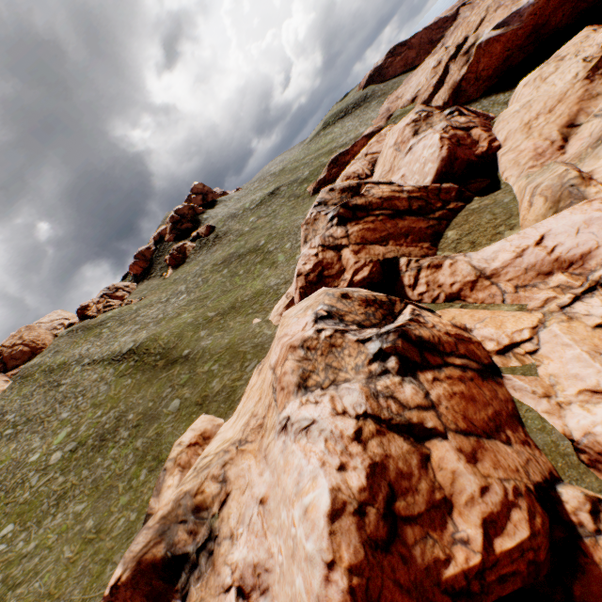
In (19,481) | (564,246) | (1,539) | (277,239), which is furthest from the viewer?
(277,239)

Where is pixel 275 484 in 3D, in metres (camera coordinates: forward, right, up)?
(11.95, -1.03, -7.30)

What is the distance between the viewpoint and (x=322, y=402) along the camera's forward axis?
38.9ft

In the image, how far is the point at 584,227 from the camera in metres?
15.0

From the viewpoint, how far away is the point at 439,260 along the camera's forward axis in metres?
20.2

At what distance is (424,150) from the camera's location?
28.5 m

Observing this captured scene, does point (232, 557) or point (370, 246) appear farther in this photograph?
point (370, 246)

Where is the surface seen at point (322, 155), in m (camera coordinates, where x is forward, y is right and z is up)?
(63.44, 4.46, 30.63)

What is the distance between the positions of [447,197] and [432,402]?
20703mm

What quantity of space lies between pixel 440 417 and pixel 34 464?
3679cm

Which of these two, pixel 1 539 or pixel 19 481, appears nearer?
pixel 1 539

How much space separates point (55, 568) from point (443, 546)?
957 inches

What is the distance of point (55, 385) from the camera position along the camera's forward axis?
39.1m

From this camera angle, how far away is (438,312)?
740 inches

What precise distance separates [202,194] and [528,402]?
265ft

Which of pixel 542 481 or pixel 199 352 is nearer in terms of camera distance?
pixel 542 481

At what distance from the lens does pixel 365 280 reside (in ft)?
72.1

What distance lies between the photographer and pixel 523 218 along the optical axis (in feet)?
64.5

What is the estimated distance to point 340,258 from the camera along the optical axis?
23.9 m

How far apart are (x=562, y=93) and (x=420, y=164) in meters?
11.4

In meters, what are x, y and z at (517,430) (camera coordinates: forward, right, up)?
(11.84, 8.53, -5.09)

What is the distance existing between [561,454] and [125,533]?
23569mm

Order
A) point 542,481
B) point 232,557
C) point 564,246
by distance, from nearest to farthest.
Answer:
point 542,481 < point 232,557 < point 564,246
